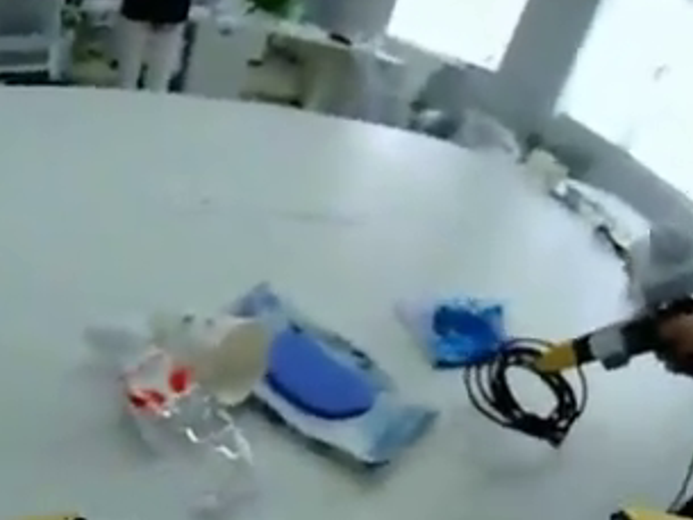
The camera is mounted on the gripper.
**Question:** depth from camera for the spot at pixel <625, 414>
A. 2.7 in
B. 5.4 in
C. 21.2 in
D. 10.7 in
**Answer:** C

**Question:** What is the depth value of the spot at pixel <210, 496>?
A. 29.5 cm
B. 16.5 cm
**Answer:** A

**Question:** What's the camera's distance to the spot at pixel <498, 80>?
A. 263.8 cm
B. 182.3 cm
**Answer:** A

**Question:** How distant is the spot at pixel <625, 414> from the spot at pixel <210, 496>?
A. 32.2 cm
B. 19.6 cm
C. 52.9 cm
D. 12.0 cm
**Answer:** C

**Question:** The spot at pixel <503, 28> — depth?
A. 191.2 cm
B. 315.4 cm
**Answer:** B

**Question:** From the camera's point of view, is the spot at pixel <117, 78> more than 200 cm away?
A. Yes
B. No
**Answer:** A

